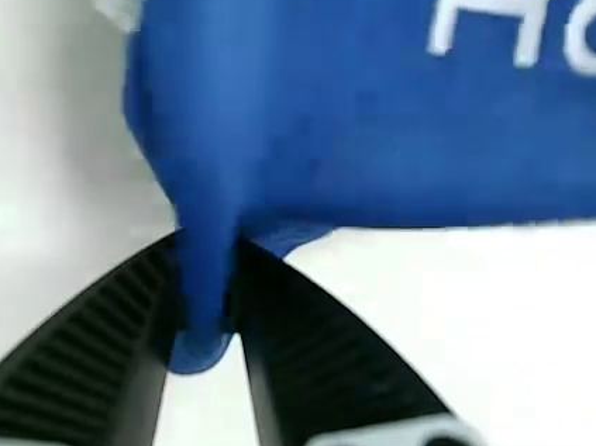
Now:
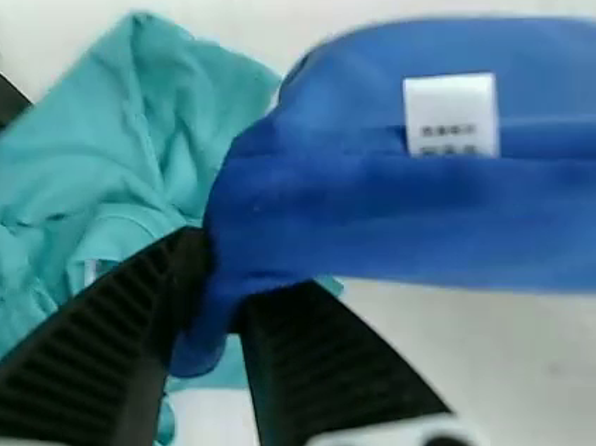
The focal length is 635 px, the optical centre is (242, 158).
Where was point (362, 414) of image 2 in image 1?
on the gripper
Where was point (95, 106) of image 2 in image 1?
out of view
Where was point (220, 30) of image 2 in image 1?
out of view
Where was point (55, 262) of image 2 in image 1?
out of view
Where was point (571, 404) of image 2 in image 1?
out of view
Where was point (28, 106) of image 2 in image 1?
out of view
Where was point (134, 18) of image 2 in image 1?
out of view
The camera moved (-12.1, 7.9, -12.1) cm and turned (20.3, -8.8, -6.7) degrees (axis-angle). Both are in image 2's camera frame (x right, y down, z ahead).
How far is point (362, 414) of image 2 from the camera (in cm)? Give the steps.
Match in image 1: it moves with the camera, so can't triangulate
Estimated depth ≈ 8.4 cm
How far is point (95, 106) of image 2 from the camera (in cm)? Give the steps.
Match in image 1: out of view, so can't triangulate
Estimated depth ≈ 29.4 cm
